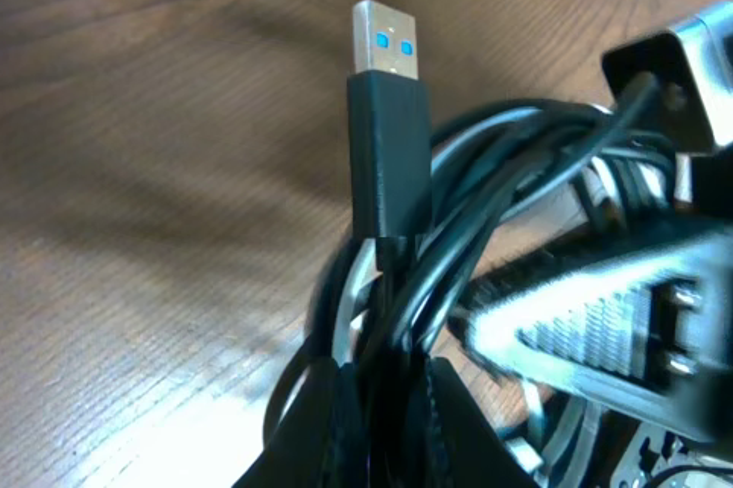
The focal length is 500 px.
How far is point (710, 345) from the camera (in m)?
0.136
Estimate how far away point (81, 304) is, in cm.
22.0
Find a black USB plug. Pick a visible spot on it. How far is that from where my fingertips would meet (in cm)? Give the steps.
Where the fingertips would meet: pixel (382, 389), depth: about 9.5 cm
Black USB plug: pixel (385, 90), depth: about 9.5 cm
Ahead = object depth - fingertip depth = 9.5 - 9.5 = 0.0 cm
Right of the fingertips: about 0.1 cm
Down from the fingertips: about -5.8 cm
Distance = sqrt(ahead^2 + right^2 + down^2) = sqrt(0.0^2 + 0.1^2 + (-5.8)^2) = 5.8 cm
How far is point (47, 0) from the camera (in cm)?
22.7
